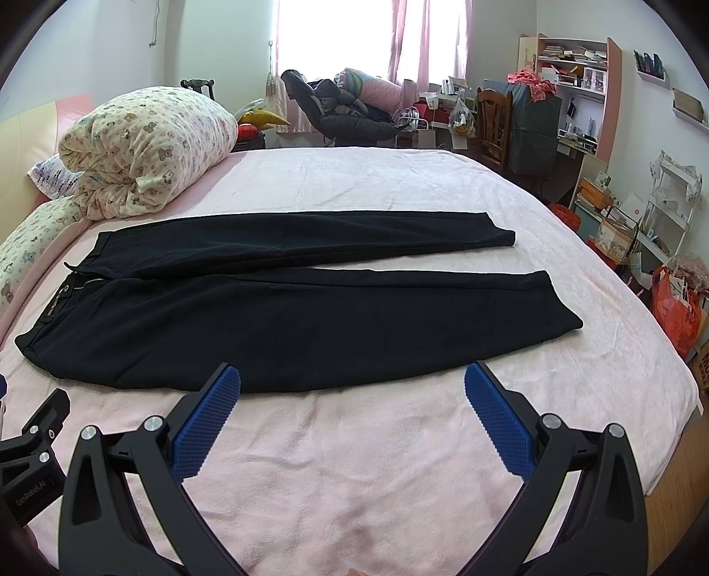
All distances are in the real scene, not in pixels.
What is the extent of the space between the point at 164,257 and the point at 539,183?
2.371m

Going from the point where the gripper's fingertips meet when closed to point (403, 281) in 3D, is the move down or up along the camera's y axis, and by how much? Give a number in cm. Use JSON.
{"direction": "up", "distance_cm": 4.8}

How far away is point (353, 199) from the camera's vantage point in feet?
2.064

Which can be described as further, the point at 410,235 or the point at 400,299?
the point at 410,235

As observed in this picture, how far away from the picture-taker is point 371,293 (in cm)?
36.5

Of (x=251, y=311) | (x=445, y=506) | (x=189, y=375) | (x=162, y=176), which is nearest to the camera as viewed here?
(x=445, y=506)

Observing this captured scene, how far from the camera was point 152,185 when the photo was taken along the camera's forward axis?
50.4 centimetres

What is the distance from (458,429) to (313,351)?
0.557ft

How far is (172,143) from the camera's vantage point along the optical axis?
0.516 m

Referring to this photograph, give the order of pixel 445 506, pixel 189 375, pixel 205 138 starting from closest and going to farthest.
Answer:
1. pixel 445 506
2. pixel 189 375
3. pixel 205 138

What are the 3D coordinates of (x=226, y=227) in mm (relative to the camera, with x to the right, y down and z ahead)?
(-252, -121, 489)

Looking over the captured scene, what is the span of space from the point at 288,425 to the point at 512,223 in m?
0.655

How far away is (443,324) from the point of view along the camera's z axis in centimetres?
32.1

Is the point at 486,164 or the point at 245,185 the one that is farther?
the point at 486,164

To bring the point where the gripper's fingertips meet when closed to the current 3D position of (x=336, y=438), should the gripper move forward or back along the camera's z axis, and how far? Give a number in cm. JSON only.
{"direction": "forward", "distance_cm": 8.6}

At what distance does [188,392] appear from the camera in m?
0.229

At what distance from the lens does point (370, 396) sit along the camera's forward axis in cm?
25.1

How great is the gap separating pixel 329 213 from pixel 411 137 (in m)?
1.614

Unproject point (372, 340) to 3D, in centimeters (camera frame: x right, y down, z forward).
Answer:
(2.2, 5.7, 30.1)

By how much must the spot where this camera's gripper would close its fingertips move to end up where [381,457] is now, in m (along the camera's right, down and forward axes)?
(0.023, 0.108, 0.072)

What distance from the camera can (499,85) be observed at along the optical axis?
4.216 feet

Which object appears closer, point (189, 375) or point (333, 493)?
point (333, 493)

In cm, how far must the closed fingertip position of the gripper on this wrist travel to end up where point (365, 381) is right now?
14.4

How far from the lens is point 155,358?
9.72 inches

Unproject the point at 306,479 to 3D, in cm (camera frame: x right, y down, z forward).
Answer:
(-3.8, 15.7, 18.3)

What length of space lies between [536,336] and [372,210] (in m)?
0.424

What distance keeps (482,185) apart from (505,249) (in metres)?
0.419
